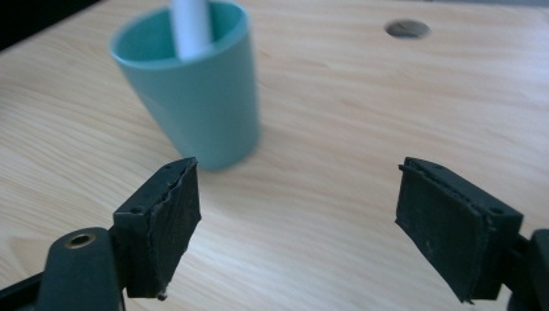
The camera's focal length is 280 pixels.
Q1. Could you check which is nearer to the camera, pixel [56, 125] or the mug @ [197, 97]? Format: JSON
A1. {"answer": "mug @ [197, 97]"}

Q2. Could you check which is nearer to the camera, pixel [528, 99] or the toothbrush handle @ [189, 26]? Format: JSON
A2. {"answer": "toothbrush handle @ [189, 26]"}

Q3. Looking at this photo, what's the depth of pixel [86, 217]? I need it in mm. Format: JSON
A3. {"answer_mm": 211}

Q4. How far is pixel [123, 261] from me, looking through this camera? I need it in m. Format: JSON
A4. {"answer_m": 0.065}

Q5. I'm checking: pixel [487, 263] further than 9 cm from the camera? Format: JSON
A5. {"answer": false}

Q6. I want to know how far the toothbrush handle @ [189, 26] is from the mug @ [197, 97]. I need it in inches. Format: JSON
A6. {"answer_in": 2.4}

